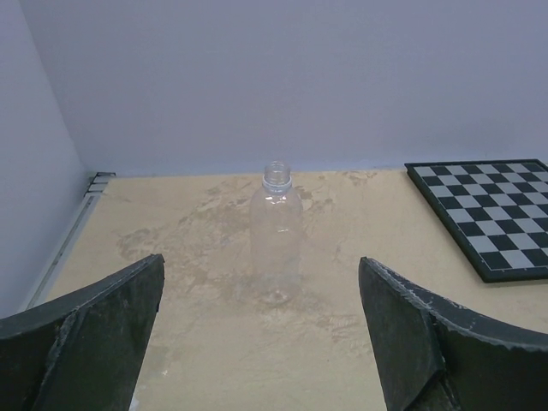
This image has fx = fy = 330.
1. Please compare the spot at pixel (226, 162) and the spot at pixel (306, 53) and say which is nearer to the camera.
spot at pixel (306, 53)
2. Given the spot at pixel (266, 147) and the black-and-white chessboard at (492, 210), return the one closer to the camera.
black-and-white chessboard at (492, 210)
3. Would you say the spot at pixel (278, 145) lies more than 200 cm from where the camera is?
no
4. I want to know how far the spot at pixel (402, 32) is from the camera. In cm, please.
60.1
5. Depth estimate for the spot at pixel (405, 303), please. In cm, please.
9.5
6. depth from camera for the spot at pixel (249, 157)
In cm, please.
73.2
